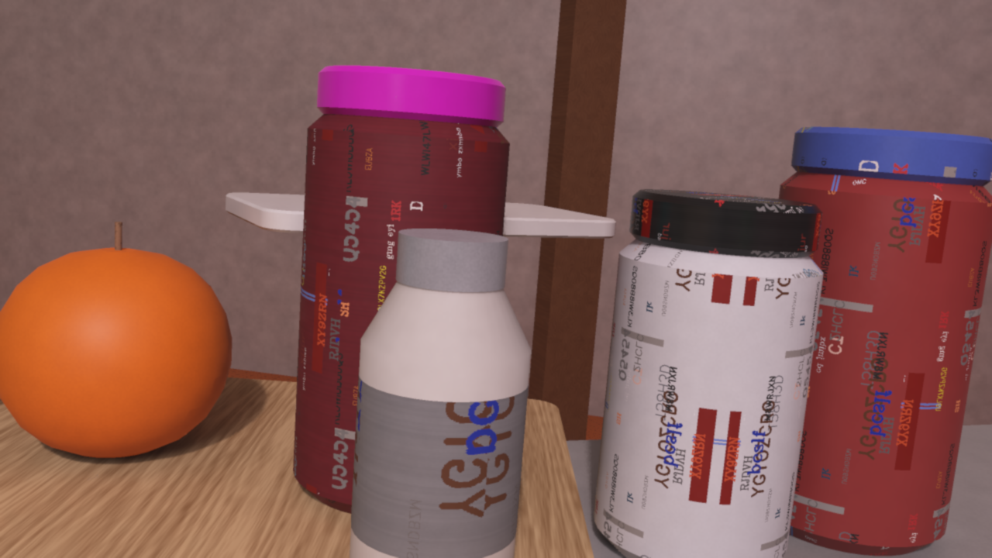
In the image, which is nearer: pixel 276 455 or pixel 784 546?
pixel 784 546

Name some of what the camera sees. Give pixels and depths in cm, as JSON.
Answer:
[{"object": "bottle", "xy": [441, 405], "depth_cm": 22.6}]

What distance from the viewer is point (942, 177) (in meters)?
0.27

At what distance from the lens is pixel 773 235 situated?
248 mm

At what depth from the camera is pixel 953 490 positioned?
1.177 ft

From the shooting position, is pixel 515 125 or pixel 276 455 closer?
pixel 276 455

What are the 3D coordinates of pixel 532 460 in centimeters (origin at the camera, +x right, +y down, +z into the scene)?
(1.4, 7.3, 35.6)

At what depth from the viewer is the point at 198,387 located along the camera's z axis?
314 mm

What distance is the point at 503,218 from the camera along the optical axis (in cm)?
30.0

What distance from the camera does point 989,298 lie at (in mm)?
2573

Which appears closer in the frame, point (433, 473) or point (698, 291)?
point (433, 473)

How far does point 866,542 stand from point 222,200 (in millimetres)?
2931

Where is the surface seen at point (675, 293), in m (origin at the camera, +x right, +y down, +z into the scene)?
(0.051, 0.004, 0.252)

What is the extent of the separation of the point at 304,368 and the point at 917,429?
19.7 cm

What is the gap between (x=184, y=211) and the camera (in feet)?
9.96

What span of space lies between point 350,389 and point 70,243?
10.535 ft

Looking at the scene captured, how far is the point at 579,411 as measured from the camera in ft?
7.21

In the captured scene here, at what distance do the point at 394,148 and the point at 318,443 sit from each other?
0.10 m
